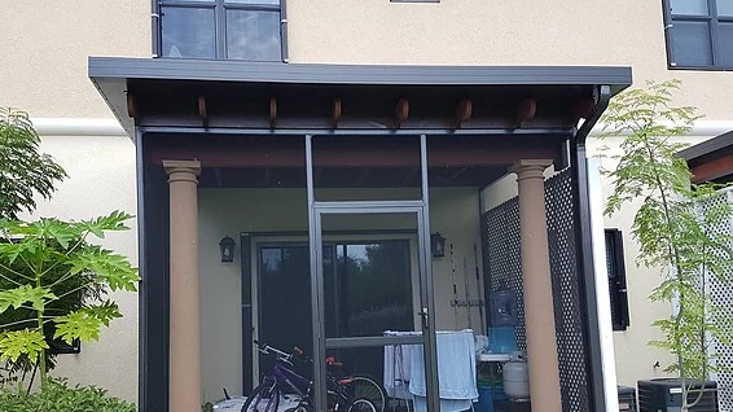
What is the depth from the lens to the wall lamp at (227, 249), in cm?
674.6
